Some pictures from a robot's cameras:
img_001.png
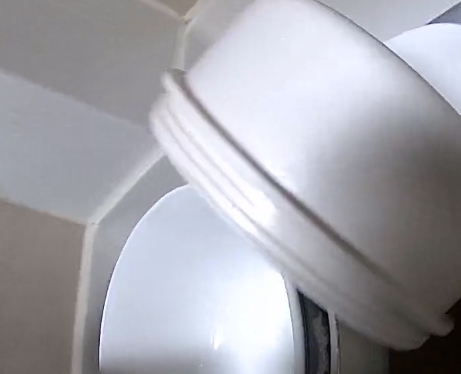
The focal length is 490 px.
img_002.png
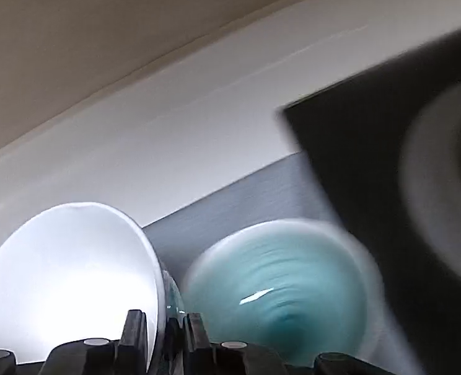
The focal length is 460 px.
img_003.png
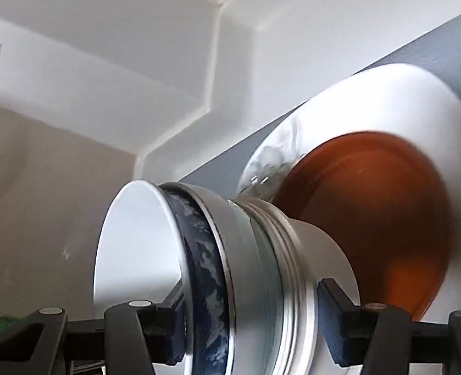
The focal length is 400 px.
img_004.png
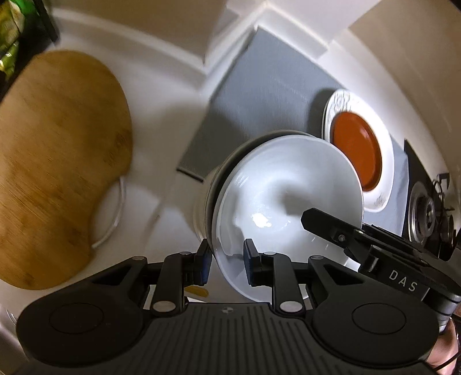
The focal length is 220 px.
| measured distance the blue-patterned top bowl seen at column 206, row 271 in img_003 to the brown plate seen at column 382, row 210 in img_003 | 15.9 centimeters. |
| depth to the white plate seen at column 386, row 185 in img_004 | 35.1 centimeters. |
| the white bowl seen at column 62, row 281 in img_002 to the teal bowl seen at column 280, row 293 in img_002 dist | 14.6 centimeters. |
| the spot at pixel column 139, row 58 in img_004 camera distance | 23.5 centimeters. |
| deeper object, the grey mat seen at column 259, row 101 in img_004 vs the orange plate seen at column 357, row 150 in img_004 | The orange plate. |
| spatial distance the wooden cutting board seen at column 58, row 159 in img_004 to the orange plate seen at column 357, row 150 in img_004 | 49.1 centimeters. |
